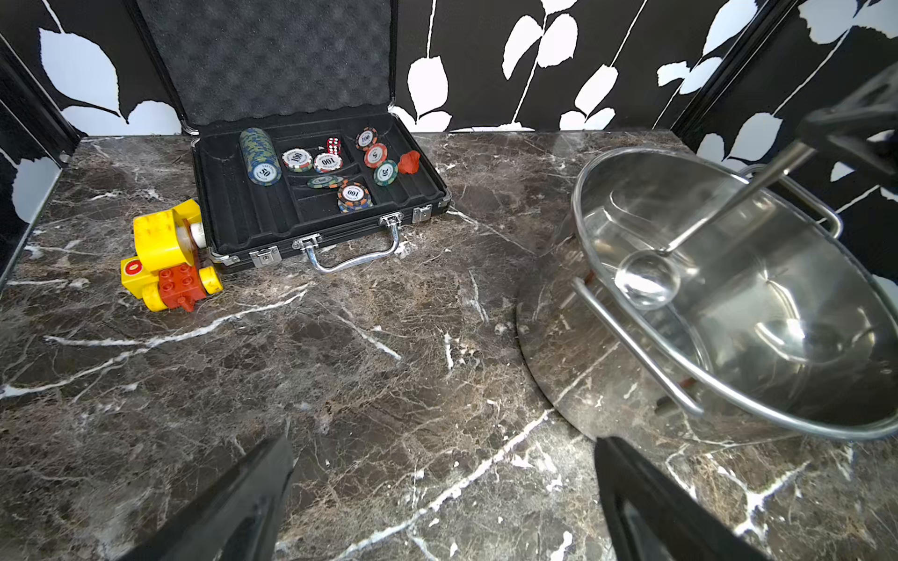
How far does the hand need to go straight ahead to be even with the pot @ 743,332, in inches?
8.7 in
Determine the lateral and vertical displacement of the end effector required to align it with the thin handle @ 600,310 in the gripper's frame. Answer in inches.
right: 4.3 in / down: 1.2 in
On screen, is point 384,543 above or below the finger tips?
below
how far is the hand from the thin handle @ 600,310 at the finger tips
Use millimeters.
163 mm
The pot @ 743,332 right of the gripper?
yes
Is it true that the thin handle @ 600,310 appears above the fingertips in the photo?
yes
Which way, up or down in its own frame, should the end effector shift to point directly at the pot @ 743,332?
down
